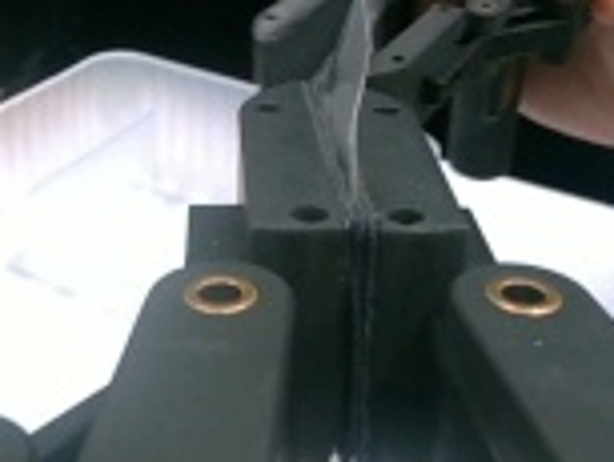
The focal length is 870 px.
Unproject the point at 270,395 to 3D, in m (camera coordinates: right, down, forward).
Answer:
(-0.003, 0.012, 0.066)

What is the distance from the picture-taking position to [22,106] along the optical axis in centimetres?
49.0

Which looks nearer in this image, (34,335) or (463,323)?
(463,323)

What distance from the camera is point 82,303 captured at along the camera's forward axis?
493mm

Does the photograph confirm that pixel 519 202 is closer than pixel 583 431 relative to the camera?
No

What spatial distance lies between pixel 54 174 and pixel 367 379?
443mm

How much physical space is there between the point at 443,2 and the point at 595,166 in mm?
444

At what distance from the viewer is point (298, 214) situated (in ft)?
0.30

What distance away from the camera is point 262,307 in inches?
3.02

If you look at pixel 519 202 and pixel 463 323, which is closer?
pixel 463 323

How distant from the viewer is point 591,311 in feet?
0.26

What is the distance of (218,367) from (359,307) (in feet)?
0.08

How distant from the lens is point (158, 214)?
0.57 metres

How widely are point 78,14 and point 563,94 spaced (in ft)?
3.72

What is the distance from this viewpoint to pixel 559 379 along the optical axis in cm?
6.8

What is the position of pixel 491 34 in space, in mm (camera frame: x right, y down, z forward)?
(48, -52, 230)

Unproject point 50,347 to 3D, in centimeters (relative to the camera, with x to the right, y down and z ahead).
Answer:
(-13.7, 6.2, 46.1)

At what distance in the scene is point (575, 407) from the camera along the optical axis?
0.214 ft

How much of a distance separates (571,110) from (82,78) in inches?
11.94

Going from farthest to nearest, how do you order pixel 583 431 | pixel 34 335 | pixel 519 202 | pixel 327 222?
pixel 519 202 → pixel 34 335 → pixel 327 222 → pixel 583 431

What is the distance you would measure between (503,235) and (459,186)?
6.1 cm

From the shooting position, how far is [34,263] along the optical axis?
49.5 centimetres

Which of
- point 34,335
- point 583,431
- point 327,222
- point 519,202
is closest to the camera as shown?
point 583,431
